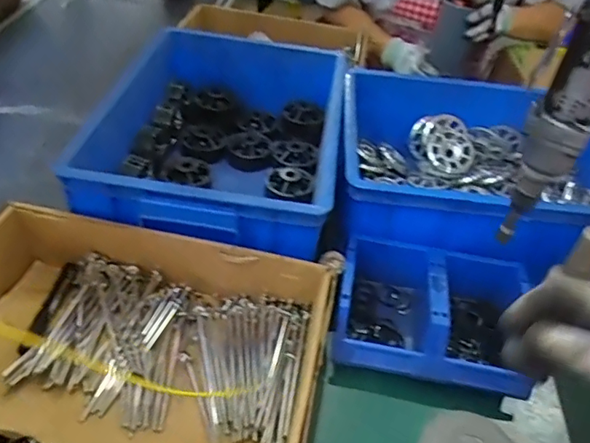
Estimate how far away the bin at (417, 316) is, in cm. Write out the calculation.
Edge pixels: (332, 349), (533, 385)
Actual size ≈ 23.8 cm
Apparent size = √((533 − 332)² + (385 − 349)²) = 204 px
Focal length ≈ 520 px
Depth = focal length × actual size ÷ apparent size = 520 × 23.8 ÷ 204 = 60.7 cm
